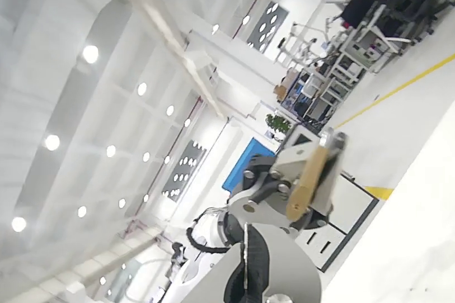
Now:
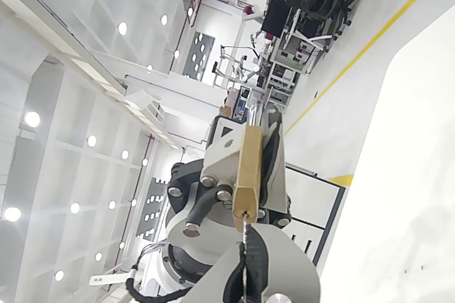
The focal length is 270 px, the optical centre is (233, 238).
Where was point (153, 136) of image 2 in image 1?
[201, 99]
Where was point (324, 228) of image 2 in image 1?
[346, 234]
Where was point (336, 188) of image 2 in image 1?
[370, 198]
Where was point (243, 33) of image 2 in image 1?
[319, 14]
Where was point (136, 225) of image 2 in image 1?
[164, 182]
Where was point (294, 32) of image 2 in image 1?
[372, 27]
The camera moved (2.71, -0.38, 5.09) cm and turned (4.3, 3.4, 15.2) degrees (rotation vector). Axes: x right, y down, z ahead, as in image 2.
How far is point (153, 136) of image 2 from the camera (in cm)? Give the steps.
In image 1: (201, 99)
Lens distortion: small
Corrected for the turn = (201, 99) rotated by (-4.3, -3.4, -15.2) degrees = (154, 137)
Shift in x = 154 - 153 = 1 px, too small to triangulate
Depth: about 634.1 cm
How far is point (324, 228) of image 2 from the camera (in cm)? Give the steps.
In image 1: (346, 234)
Lens distortion: small
Corrected for the turn = (346, 234) rotated by (-4.3, -3.4, -15.2) degrees = (325, 227)
Shift in x = 325 - 324 = 1 px, too small to triangulate
Depth: about 221.8 cm
